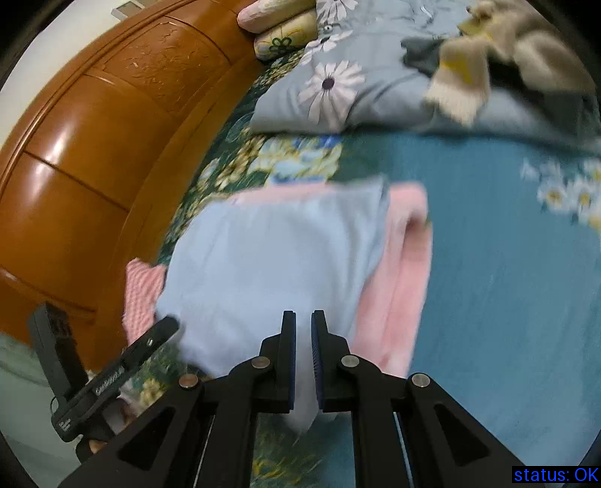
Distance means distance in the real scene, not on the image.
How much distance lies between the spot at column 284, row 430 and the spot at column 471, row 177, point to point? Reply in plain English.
roughly 371 millimeters
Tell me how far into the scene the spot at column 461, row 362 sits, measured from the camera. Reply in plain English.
Approximately 152 millimeters.
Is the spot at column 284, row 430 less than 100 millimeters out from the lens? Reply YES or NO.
NO.
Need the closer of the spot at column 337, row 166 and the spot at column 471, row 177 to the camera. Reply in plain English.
The spot at column 471, row 177 is the nearer one.
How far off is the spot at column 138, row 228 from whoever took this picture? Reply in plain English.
Estimated at 482 millimeters.
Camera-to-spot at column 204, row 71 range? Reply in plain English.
I'd estimate 530 millimeters.
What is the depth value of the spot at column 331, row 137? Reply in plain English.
I'd say 346 millimeters.
